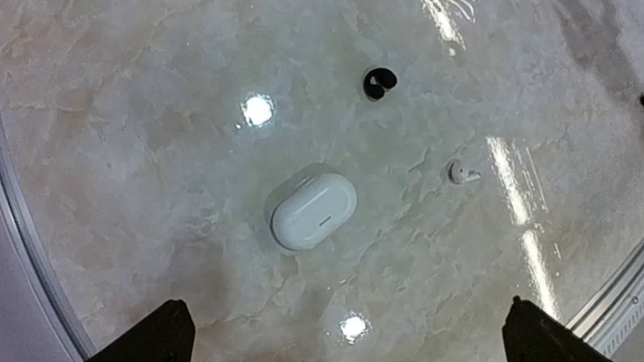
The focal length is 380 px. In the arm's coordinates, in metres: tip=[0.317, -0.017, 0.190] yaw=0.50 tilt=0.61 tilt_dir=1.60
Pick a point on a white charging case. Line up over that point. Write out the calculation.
White charging case: at (321, 205)
Spot straight below the gripper: (272, 233)
Error right in the picture ≈ 0.032 m
Error up in the picture ≈ 0.020 m
Picture right, in the arm's axes = (cos(yaw), sin(yaw)) = (cos(0.50), sin(0.50)) = (0.878, 0.479)
Picture up, in the arm's axes = (-sin(yaw), cos(yaw)) = (-0.479, 0.878)
Move = error right · picture right + error up · picture up = 0.032 · (0.878, 0.479) + 0.020 · (-0.479, 0.878) = (0.019, 0.033) m
Goal = tip + move = (0.317, -0.017) + (0.019, 0.033) = (0.336, 0.016) m
Distance to move = √(0.019² + 0.033²) = 0.038 m
Lined up already (within 0.02 m)? 0.038 ≥ 0.02, so no
